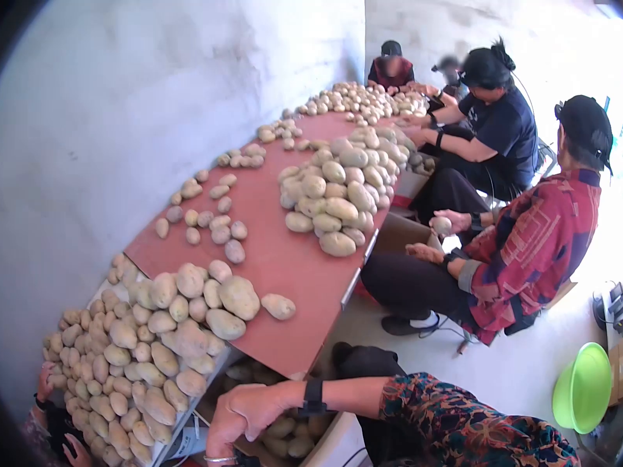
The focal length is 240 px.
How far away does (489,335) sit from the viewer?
0.530 meters

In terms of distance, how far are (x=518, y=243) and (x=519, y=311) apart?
0.252m

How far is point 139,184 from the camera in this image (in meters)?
0.773

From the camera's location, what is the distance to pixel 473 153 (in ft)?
2.522

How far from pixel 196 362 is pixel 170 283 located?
189mm

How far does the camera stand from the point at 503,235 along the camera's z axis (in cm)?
44.8

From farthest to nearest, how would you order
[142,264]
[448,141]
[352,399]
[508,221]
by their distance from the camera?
1. [448,141]
2. [142,264]
3. [508,221]
4. [352,399]

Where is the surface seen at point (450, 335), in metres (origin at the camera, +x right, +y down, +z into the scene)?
(0.543, 0.408, 0.769)

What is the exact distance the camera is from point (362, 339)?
0.844m

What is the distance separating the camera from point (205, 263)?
61.6 centimetres

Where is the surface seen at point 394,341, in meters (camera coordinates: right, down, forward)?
(0.310, 0.411, 0.800)

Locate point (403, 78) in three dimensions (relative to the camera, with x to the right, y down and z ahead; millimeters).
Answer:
(750, -1320, 1592)

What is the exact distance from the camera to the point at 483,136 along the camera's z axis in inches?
29.27

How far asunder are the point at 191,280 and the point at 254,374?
444mm

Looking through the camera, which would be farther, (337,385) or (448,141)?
(448,141)

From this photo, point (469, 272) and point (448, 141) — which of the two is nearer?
point (469, 272)

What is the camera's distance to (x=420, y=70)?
71.04 inches

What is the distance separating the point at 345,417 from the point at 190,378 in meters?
0.373

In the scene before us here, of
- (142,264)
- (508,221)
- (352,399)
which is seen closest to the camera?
(352,399)

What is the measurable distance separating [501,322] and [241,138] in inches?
49.50

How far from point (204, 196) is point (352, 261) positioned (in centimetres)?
60.9

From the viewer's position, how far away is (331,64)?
4.922 ft

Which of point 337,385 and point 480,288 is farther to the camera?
point 480,288
